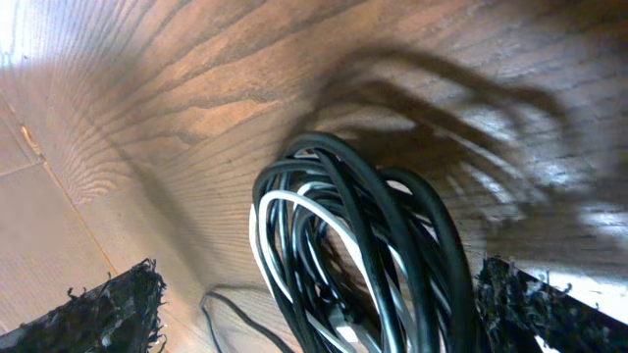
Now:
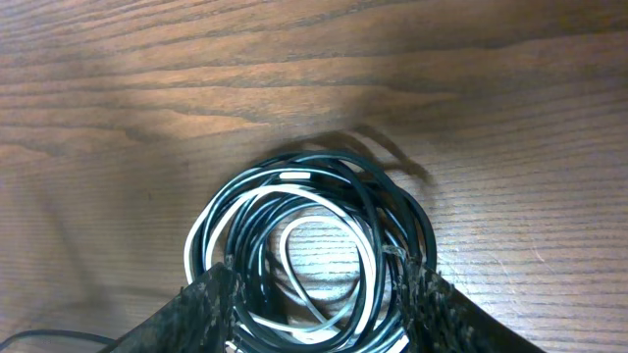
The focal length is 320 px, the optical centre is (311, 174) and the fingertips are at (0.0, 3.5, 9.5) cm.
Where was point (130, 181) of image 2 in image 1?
[202, 183]
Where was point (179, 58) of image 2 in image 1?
[174, 45]
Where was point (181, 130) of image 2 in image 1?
[211, 127]
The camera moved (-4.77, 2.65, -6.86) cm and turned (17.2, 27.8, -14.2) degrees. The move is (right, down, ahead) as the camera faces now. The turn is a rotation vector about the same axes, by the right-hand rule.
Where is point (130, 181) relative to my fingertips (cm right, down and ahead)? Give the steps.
In image 1: (202, 183)
Lens distortion: small
With the camera's turn undone = (202, 183) rotated by (-17.2, -27.8, 14.2) degrees = (-54, 242)
Parallax in x = -54 - 130 = -184 px
Pixels from centre = -54 - 311 = -365 px
Depth = (focal length × move right - pixels from centre × move ahead) / parallax = (320 × (-4.77) - (-365) × (-6.86)) / (-184) = (-1526.4 - 2503.9) / (-184) = -4030.3 / (-184) = 21.9 cm
Right of the camera = (x - centre x) × depth / focal length = (130 - 311) × 21.9 / 320 = -12.4 cm
Down from the camera = (y - centre y) × depth / focal length = (181 - 174) × 21.9 / 320 = 0.5 cm
Offset = (right, down, depth) - fingertips = (-12.4, 0.5, 21.9) - (0.0, 3.5, 9.5) = (-12.4, -3.0, 12.4) cm
Would closing now pinch that exact spot? no
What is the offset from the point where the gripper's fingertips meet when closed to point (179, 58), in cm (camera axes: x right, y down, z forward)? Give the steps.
In image 1: (174, 45)
Lens distortion: small
With the camera's turn undone = (174, 45) rotated by (-17.2, -27.8, 14.2) degrees = (-6, 62)
Parallax in x = -6 - 179 = -185 px
Pixels from centre = -6 - 311 = -317 px
Depth = (focal length × move right - pixels from centre × move ahead) / parallax = (320 × (-4.77) - (-317) × (-6.86)) / (-185) = (-1526.4 - 2174.62) / (-185) = -3701.02 / (-185) = 20.0 cm
Right of the camera ≈ -8.3 cm
Down from the camera ≈ -7.4 cm
Offset = (right, down, depth) - fingertips = (-8.3, -7.4, 20.0) - (0.0, 3.5, 9.5) = (-8.3, -10.9, 10.5) cm
Would closing now pinch that exact spot? no
